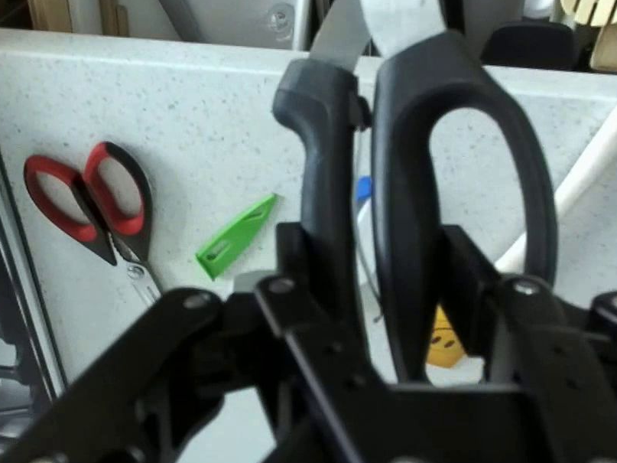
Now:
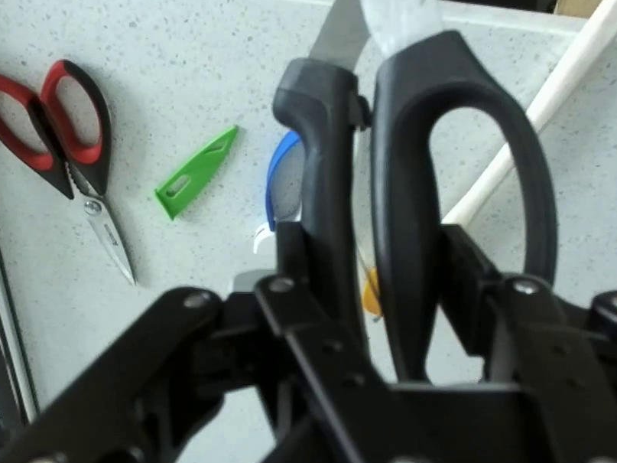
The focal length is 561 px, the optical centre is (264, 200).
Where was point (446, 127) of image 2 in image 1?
[484, 187]
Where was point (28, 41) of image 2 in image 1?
[70, 125]
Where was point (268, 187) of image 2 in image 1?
hidden
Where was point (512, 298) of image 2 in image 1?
on the gripper
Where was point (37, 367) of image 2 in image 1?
hidden
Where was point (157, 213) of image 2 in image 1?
[198, 275]
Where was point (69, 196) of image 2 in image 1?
[113, 262]
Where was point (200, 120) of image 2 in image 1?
[239, 190]
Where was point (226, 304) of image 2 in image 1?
on the gripper
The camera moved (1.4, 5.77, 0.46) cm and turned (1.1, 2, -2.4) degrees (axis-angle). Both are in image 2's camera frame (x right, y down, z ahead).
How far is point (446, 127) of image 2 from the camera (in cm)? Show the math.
In image 1: (484, 187)
Lens distortion: small
Corrected for the turn = (484, 187) rotated by (-1.1, -2, 2.4) degrees = (462, 207)
Disparity in y = 207 - 127 = 80 px
Pixels from centre = 207 - 200 = 7 px
Depth = (focal length × move down - pixels from centre × move ahead) / disparity = (561 × 5.77 - 7 × 0.46) / 80 = (3236.97 - 3.22) / 80 = 3233.75 / 80 = 40.4 cm
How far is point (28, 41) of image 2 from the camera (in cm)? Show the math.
In image 1: (70, 125)
Lens distortion: small
Corrected for the turn = (70, 125) rotated by (-1.1, -2, 2.4) degrees = (51, 127)
Disparity in y = 127 - 41 = 86 px
Pixels from centre = 127 - 200 = -73 px
Depth = (focal length × move down - pixels from centre × move ahead) / disparity = (561 × 5.77 - (-73) × 0.46) / 86 = (3236.97 - (-33.58)) / 86 = 3270.55 / 86 = 38.0 cm
